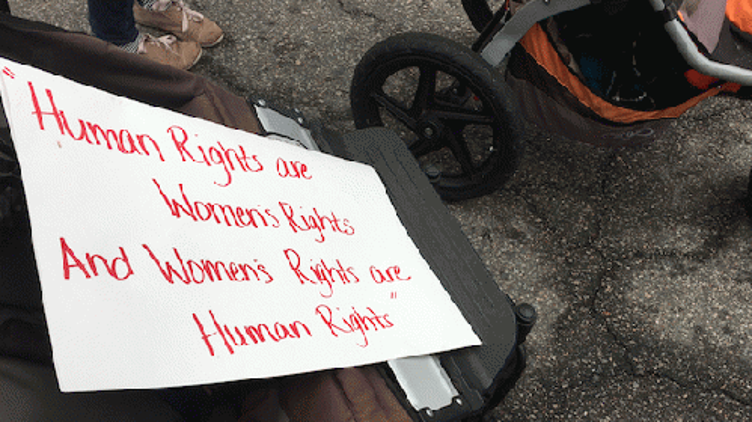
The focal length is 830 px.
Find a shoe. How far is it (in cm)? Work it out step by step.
Location: (171, 50)
Endpoints: (139, 44), (199, 58)
Apparent span = sqrt((199 - 139)^2 + (58 - 44)^2) = 62 px
Real span ≈ 17.1 cm
Depth = focal length * real span / apparent span = 830 * 17.1 / 62 = 228.9 cm
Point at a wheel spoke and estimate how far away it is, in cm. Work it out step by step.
Location: (463, 116)
Endpoints: (431, 110), (493, 119)
Apparent span = sqrt((493 - 431)^2 + (119 - 110)^2) = 63 px
Real span ≈ 14.2 cm
Depth = focal length * real span / apparent span = 830 * 14.2 / 63 = 187.1 cm
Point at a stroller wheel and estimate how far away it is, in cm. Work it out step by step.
Location: (439, 110)
Endpoints: (372, 47), (508, 175)
Apparent span = sqrt((508 - 372)^2 + (175 - 47)^2) = 187 px
Real span ≈ 43.7 cm
Depth = focal length * real span / apparent span = 830 * 43.7 / 187 = 194.0 cm
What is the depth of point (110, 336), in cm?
106.8
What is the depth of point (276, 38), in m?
2.426
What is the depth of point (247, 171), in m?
1.281
